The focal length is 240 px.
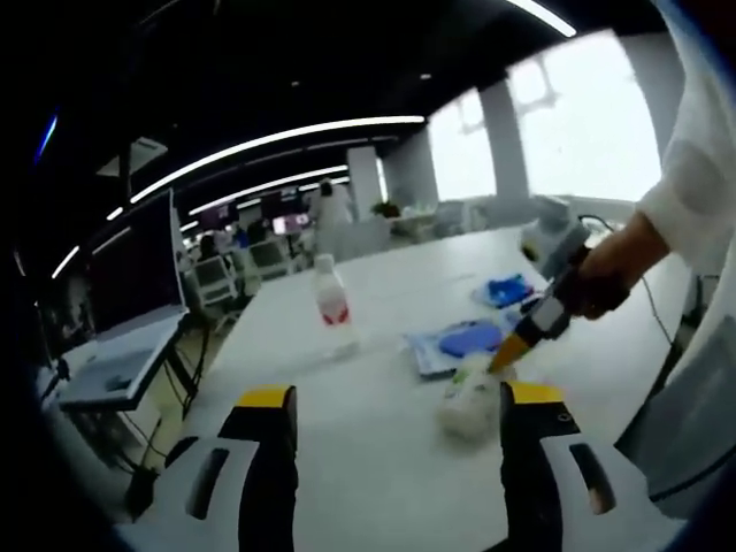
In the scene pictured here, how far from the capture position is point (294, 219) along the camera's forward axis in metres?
3.230

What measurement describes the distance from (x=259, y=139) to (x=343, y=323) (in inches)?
169.09

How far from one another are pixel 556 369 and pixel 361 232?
1.381 meters

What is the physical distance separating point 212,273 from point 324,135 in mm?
3766

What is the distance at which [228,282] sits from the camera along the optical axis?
91.29 inches

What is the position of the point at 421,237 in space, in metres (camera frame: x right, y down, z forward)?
(0.416, -0.651, 3.471)

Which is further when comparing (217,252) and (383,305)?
(217,252)

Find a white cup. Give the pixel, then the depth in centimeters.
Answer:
(469,400), 21.5 centimeters

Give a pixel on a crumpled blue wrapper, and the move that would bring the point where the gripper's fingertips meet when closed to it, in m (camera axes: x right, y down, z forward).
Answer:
(506, 290), offset (0.267, -0.033, 0.400)

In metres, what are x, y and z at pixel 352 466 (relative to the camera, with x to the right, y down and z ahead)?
(-0.043, 0.195, 0.204)

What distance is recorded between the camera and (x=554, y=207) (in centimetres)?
21.6

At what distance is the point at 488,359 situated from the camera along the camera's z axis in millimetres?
255

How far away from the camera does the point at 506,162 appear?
2.721 metres

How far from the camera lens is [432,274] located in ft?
2.542

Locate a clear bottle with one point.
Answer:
[331,308]

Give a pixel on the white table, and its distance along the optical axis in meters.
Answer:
(380,288), 0.729 meters

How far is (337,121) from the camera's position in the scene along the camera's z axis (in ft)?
11.311

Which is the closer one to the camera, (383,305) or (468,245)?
(383,305)

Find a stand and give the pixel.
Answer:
(124, 370)

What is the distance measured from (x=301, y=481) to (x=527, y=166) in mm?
3279

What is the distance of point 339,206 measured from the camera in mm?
2619

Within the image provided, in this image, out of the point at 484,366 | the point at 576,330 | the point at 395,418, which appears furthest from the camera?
the point at 576,330
